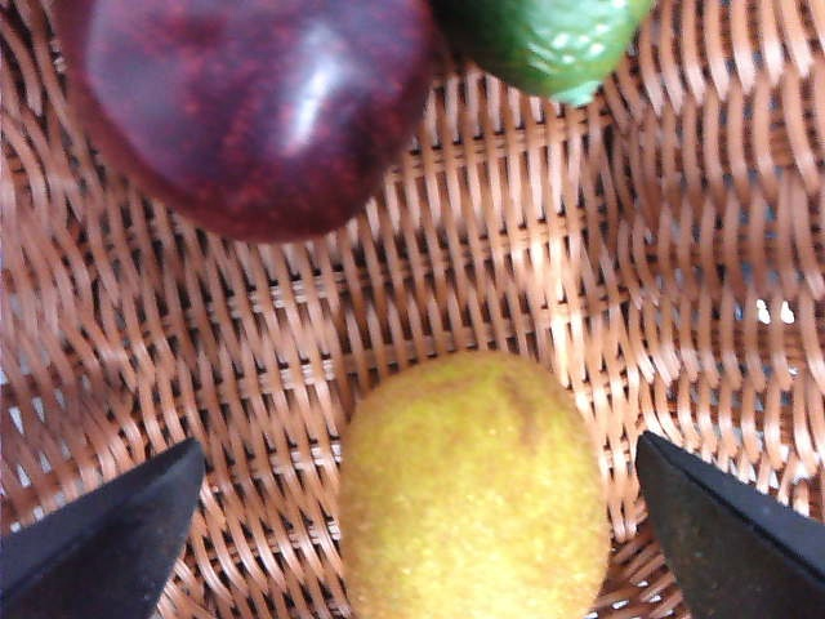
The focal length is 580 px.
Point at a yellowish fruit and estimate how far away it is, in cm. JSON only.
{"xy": [471, 497], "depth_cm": 10.8}
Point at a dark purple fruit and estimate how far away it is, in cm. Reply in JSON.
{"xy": [245, 103], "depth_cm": 8.3}
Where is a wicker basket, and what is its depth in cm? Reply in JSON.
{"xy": [516, 258], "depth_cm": 15.1}
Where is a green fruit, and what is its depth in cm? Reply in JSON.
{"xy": [548, 39], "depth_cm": 10.4}
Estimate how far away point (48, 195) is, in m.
0.131
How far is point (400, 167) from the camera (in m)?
0.143
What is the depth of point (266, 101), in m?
0.084
